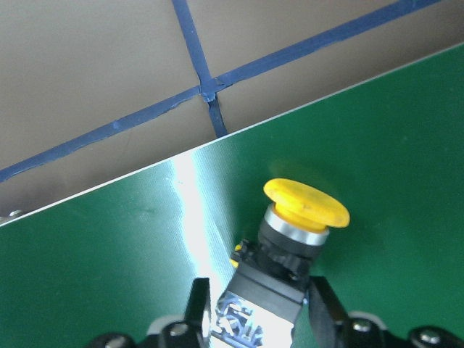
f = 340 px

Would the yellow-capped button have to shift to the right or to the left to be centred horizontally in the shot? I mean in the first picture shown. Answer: Left.
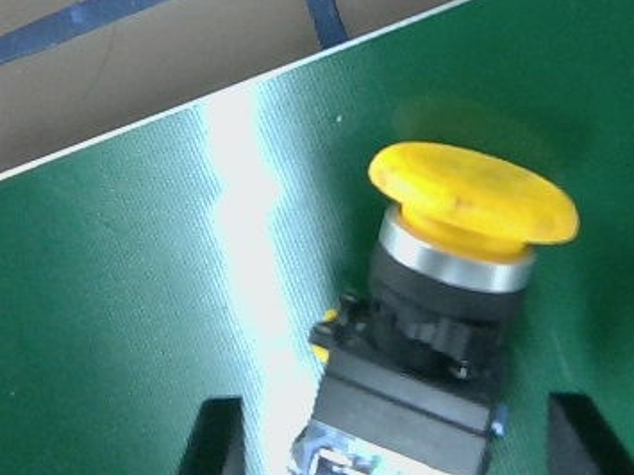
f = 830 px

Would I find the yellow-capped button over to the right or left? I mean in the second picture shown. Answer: Right.
